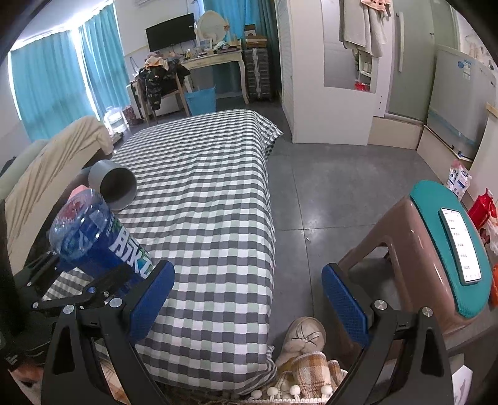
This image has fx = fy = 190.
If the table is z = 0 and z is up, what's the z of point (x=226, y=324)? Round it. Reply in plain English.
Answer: It's 0 cm up.
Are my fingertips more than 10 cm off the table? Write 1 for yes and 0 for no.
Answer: 0
